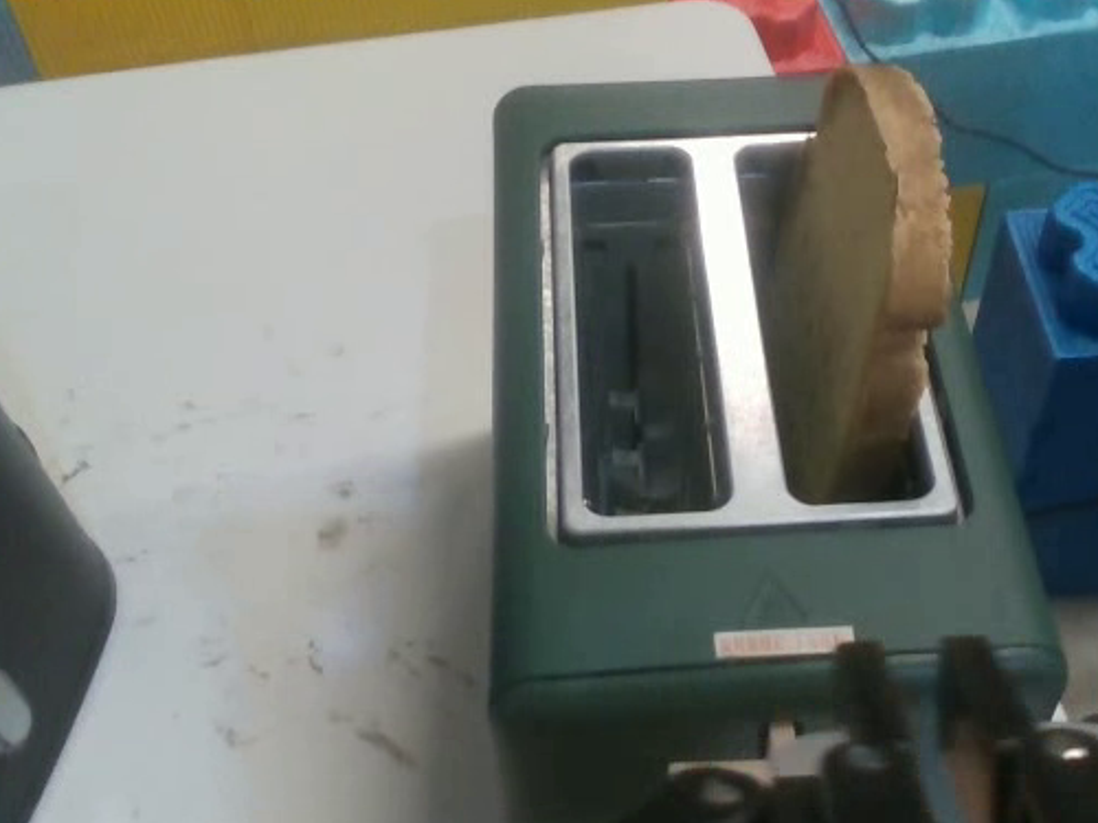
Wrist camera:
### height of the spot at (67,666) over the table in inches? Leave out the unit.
0.7

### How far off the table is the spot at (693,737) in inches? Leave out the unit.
5.5

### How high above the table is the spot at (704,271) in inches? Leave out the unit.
6.2

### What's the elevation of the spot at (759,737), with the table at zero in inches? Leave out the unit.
5.5

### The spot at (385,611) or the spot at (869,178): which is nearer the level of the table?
spot at (385,611)

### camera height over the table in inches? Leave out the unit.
15.8

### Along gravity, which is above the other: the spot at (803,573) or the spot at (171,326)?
spot at (803,573)

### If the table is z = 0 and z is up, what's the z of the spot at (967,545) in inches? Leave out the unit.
6.2

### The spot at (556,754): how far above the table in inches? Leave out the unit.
5.5

